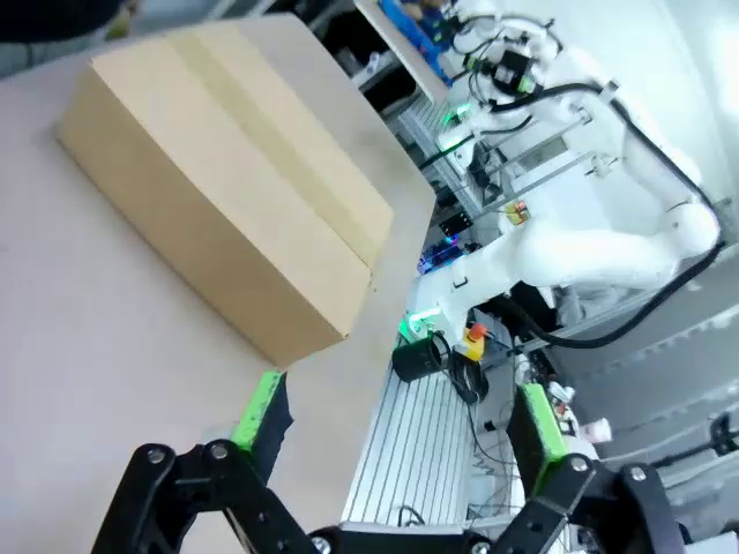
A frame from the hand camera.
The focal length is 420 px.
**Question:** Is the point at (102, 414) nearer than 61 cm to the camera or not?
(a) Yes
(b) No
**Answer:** a

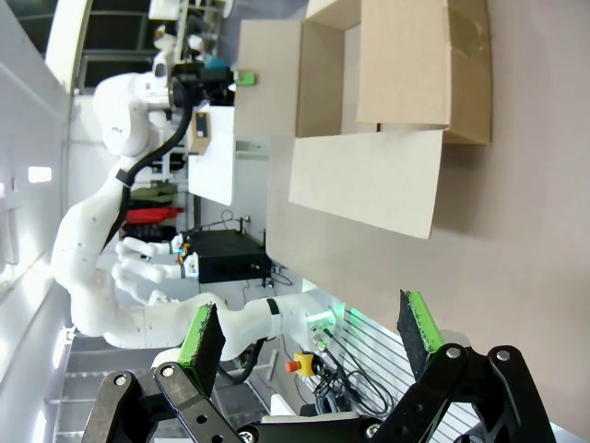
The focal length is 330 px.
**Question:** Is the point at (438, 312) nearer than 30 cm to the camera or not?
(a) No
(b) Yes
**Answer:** a

